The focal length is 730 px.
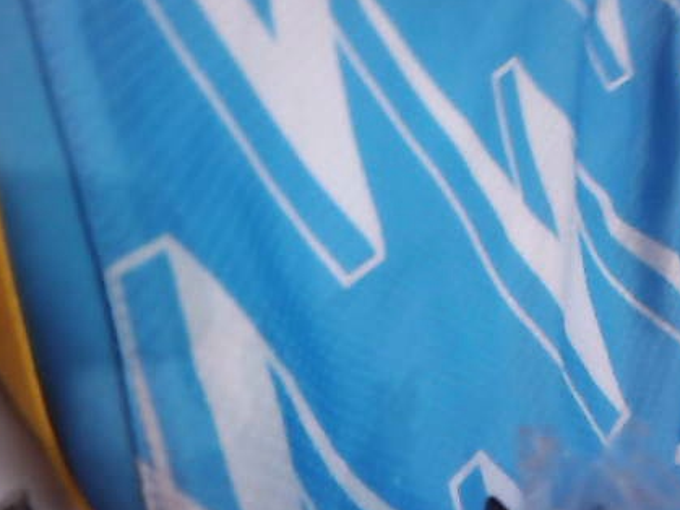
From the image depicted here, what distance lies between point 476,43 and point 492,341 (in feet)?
0.234

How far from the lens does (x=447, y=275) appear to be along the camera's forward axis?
0.533 feet

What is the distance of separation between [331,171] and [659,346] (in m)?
0.110

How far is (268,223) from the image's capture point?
136 millimetres

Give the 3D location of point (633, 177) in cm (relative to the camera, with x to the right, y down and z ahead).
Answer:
(8.3, -2.2, 21.0)

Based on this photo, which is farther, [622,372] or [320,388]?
[622,372]

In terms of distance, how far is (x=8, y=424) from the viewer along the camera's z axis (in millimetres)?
108

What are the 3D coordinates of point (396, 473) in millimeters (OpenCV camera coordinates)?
(11, 42, 145)

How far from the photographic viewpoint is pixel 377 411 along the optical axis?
0.476 ft

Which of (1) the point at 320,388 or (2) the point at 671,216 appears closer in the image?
(1) the point at 320,388

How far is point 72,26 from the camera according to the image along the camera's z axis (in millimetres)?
117

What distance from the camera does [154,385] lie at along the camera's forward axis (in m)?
0.118

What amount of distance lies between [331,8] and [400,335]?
0.226 ft

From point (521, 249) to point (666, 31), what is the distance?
4.09 inches

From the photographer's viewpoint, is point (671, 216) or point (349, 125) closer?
point (349, 125)

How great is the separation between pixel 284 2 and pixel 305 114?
0.023m

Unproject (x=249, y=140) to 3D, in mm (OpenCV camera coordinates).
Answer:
(-17, -21, 136)

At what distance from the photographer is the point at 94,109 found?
0.385 feet

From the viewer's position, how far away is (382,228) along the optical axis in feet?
0.502

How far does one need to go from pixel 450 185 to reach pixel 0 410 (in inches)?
4.01

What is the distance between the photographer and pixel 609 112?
0.688ft
